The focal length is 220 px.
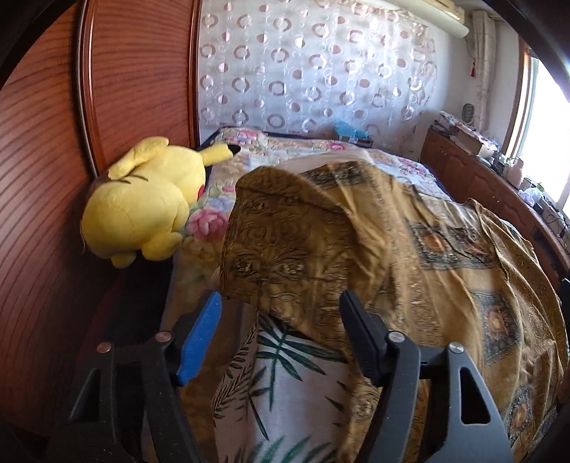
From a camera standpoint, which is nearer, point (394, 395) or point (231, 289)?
point (394, 395)

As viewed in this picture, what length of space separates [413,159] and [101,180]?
2485 millimetres

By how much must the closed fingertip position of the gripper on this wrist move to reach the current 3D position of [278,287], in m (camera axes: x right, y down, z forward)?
(-0.001, 0.002, 0.037)

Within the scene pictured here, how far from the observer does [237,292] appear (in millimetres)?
177

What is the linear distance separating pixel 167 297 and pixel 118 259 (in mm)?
168

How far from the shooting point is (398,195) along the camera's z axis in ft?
0.992

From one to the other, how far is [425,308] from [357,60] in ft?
6.719

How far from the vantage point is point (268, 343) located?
150 millimetres

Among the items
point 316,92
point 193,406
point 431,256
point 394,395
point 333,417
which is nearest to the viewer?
point 394,395

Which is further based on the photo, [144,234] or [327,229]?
[144,234]

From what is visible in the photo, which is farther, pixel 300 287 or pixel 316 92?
pixel 316 92

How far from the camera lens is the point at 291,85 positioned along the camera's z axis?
5.065 ft

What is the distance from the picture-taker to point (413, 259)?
22.1 centimetres

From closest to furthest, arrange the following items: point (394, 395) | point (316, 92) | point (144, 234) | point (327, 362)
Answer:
point (394, 395), point (327, 362), point (144, 234), point (316, 92)

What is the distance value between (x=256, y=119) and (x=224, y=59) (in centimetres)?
65.5

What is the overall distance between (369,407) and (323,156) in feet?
1.042

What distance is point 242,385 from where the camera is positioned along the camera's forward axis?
136 millimetres

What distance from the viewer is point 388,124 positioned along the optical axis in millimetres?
1698

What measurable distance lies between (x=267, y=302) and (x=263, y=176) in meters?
0.140

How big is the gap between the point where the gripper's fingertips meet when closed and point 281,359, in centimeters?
5.3

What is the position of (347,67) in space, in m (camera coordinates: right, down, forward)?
(0.582, -1.476, 1.396)

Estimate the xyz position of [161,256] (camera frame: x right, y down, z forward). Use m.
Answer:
(-0.231, 0.034, 0.386)

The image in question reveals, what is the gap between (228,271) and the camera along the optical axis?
189 mm

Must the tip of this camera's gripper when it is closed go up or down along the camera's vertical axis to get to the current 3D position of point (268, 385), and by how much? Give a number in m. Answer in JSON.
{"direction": "down", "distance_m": 0.065}

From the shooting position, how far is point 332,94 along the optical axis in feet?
5.201

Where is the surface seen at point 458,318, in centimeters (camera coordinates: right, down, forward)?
(18.1, 8.0, 15.8)

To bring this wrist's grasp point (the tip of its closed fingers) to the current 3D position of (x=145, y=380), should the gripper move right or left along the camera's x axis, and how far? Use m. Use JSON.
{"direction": "left", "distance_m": 0.042}
